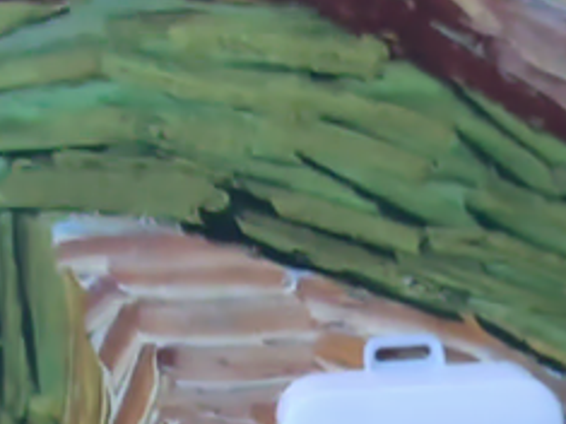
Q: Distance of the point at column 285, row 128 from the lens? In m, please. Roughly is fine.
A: That's 0.30 m.
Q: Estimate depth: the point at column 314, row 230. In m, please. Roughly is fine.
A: The point at column 314, row 230 sits about 0.30 m away.
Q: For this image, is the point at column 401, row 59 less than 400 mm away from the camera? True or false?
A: true
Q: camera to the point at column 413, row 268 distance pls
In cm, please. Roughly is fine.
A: It's roughly 30 cm from the lens.
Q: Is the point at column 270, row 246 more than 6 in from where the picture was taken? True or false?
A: true
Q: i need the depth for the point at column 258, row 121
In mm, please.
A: 296 mm from the camera.
